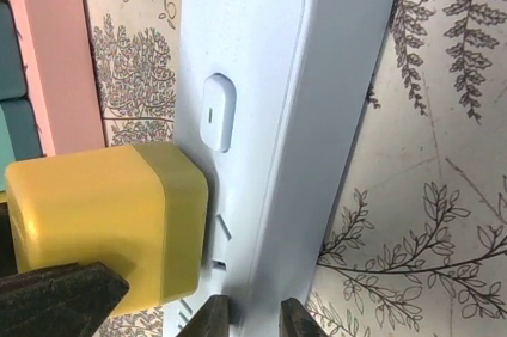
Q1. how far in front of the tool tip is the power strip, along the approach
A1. 1.4cm

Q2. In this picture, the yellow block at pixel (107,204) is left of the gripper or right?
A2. left

